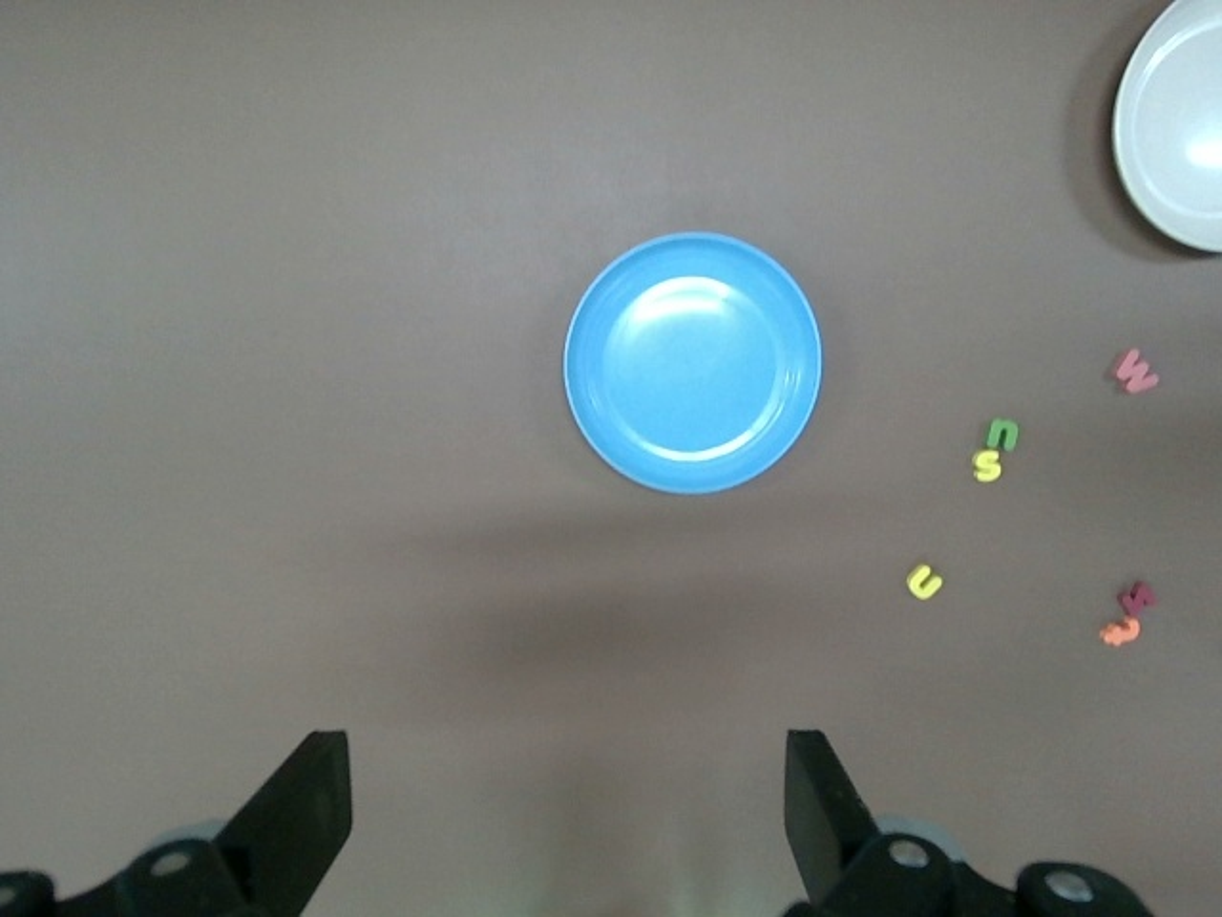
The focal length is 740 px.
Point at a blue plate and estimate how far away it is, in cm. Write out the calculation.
Position in the image: (694, 352)
Edges: (692, 234), (692, 491)
Size in pixels = 491 − 234 = 257 px
Real size ≈ 19.8 cm
Distance from the camera = focal length × real size / size in pixels = 740 × 19.8 / 257 = 57.0 cm
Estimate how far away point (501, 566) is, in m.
0.618
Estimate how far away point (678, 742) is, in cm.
64.7
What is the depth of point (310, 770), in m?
0.132
